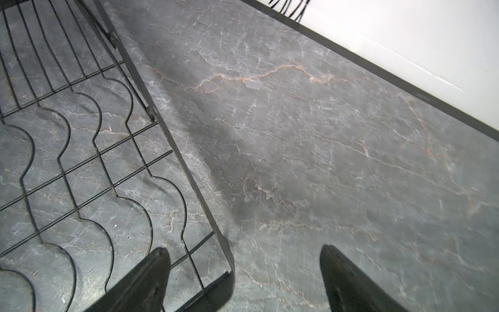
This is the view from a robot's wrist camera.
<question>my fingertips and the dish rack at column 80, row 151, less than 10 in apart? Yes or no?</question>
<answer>Yes</answer>
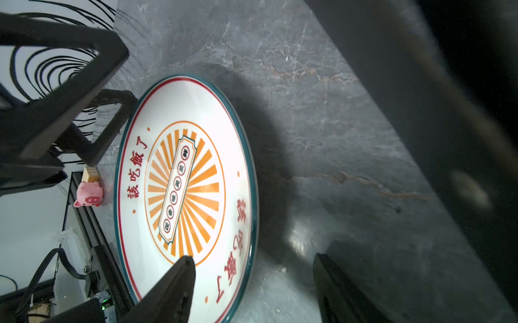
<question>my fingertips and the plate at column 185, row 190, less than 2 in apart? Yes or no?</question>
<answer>No</answer>
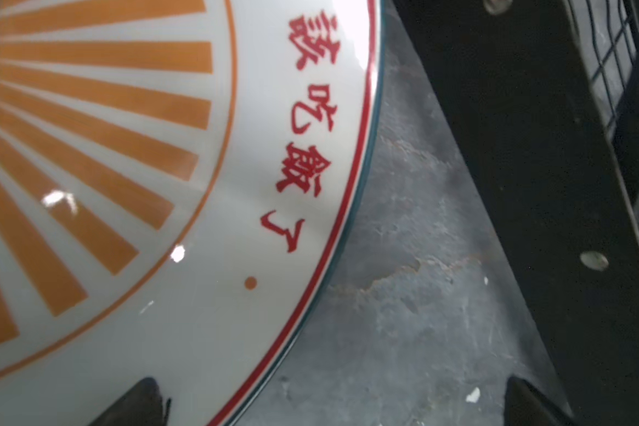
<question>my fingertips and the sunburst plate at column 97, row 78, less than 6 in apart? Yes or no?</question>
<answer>Yes</answer>
